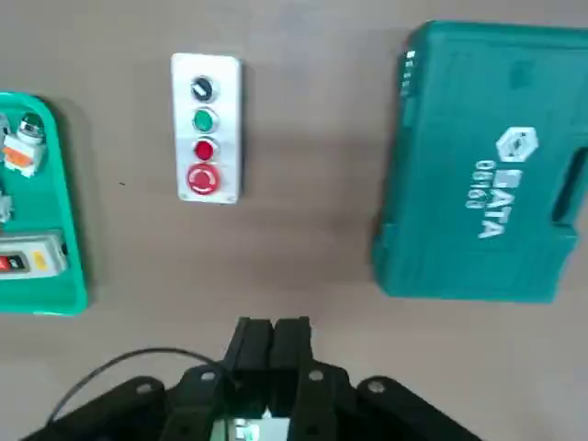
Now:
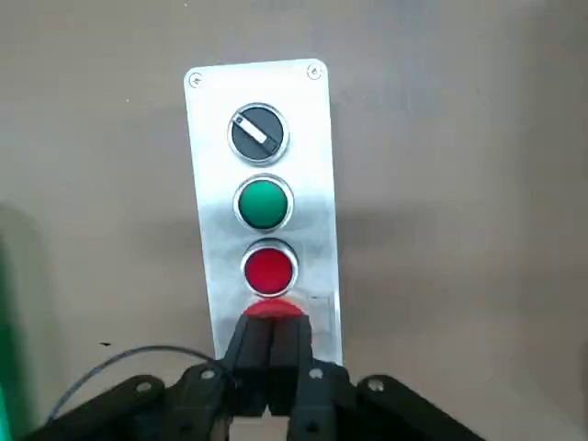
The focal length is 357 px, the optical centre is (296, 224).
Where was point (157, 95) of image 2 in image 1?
[157, 50]
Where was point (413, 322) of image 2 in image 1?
[285, 191]
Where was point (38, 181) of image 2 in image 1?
[88, 89]
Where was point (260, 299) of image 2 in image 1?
[200, 162]
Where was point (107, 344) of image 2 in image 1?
[123, 185]
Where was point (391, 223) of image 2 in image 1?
[277, 138]
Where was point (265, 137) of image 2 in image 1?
[205, 92]
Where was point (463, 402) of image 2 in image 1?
[307, 237]
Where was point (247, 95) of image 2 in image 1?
[200, 69]
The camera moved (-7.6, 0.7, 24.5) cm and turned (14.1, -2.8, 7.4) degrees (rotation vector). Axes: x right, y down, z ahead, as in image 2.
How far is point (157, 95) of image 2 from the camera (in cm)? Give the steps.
Match in image 1: (157, 50)
Lens distortion: small
Without the rotation = (157, 50) rotated by (-14.1, 2.8, -7.4) degrees = (173, 167)
Shift in y = 167 - 95 = 72 px
Pixels from centre = 167 - 224 = -57 px
Depth = (focal length * move down - pixels from centre * move ahead) / shift = (357 * 0.7 - (-57) * 24.5) / 72 = (249.9 - (-1396.5)) / 72 = 1646.4 / 72 = 22.9 cm
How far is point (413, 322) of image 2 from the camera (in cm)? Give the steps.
Match in image 1: (285, 191)
Lens distortion: small
Without the rotation = (285, 191) rotated by (-14.1, 2.8, -7.4) degrees = (304, 280)
Shift in x = 304 - 413 = -109 px
Pixels from centre = 304 - 296 = 8 px
Depth = (focal length * move right - pixels from centre * move ahead) / shift = (357 * (-7.6) - 8 * 24.5) / (-109) = (-2713.2 - 196) / (-109) = -2909.2 / (-109) = 26.7 cm
